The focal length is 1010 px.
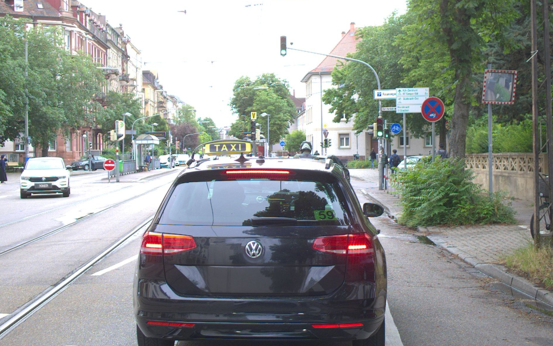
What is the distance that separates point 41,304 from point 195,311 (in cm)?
442

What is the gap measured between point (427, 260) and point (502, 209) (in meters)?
6.55

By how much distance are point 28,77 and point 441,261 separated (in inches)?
2323

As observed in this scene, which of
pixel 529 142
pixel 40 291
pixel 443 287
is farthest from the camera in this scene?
pixel 529 142

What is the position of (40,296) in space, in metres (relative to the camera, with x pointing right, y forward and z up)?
(-2.53, 10.82, -1.32)

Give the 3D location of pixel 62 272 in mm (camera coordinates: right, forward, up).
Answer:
(-2768, 13044, -1273)

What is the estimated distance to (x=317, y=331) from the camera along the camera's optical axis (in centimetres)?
618

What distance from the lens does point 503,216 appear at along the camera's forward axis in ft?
69.6

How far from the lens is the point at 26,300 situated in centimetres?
1052

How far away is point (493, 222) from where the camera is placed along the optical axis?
21.1 meters

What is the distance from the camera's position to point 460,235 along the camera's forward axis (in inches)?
787

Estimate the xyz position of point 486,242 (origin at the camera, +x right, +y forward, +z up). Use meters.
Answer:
(3.76, 18.01, -1.23)

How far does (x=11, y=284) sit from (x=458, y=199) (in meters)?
12.2

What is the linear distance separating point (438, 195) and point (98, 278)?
10.8 metres

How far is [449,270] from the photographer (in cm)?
1397

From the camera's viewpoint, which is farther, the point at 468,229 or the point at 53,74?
the point at 53,74

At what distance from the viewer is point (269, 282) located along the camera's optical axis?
635cm

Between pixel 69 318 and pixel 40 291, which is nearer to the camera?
pixel 69 318

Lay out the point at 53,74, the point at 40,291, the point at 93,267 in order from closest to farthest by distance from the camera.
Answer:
the point at 40,291 < the point at 93,267 < the point at 53,74

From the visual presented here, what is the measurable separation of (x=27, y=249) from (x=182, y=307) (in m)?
10.4

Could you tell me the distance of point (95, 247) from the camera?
1651cm

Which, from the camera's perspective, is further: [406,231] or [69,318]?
[406,231]

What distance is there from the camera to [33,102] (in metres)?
72.6
